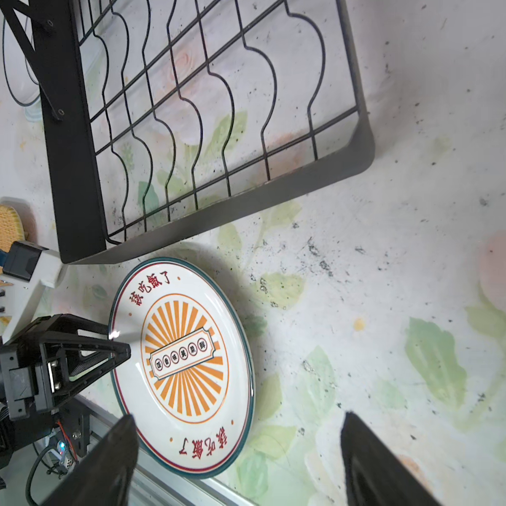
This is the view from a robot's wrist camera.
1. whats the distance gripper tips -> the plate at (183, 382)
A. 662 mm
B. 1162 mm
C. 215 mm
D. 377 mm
C. 215 mm
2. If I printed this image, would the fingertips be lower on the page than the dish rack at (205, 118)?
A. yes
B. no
A. yes
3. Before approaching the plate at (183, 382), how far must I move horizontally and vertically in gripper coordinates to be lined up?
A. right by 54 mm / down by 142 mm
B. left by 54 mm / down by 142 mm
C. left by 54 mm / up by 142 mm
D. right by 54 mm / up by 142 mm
B. left by 54 mm / down by 142 mm
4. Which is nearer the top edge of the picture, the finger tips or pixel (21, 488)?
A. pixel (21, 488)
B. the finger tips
B. the finger tips
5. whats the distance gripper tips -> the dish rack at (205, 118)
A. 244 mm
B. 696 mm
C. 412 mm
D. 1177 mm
A. 244 mm
